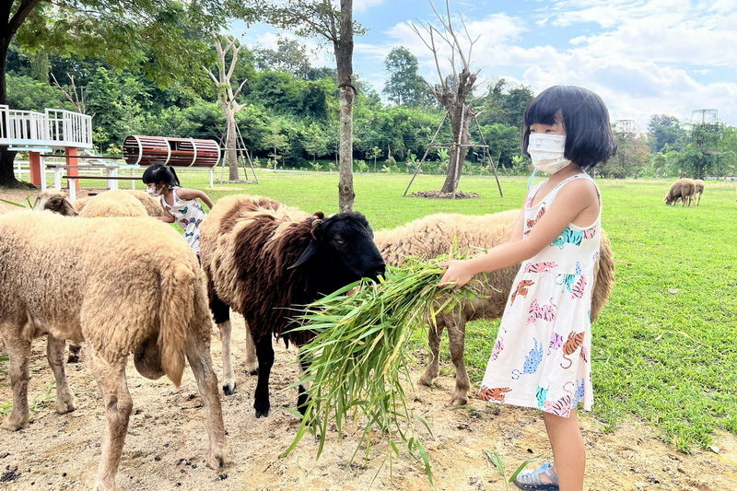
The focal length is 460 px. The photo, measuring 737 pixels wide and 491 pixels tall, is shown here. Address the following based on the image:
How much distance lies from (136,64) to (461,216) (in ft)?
50.8

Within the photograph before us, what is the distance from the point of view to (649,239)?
1141 cm

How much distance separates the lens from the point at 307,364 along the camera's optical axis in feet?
10.6

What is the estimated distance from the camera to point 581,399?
7.95 feet

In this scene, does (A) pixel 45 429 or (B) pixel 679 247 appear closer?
(A) pixel 45 429

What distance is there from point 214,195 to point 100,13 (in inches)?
285

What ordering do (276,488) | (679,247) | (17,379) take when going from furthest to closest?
1. (679,247)
2. (17,379)
3. (276,488)

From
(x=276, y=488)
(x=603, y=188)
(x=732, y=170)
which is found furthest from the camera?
(x=732, y=170)

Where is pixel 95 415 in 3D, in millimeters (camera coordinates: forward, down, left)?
(3576, 1333, 2136)

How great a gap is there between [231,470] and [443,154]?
45.8 m

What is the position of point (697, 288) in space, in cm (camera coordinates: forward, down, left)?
(720, 68, -518)

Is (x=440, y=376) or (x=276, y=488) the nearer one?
(x=276, y=488)

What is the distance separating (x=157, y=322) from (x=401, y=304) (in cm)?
152

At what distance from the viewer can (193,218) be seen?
5.58 metres

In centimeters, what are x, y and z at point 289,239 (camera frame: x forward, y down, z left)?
(371, -4, 64)

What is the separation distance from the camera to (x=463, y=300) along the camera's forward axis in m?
3.89

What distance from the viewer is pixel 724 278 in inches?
306

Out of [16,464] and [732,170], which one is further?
[732,170]

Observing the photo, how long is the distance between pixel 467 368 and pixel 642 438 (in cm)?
159

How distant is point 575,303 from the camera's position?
2.29 metres

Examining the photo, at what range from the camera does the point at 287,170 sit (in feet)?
161

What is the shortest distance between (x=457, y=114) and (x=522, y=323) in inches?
805

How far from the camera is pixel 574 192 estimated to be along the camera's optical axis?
2.24m
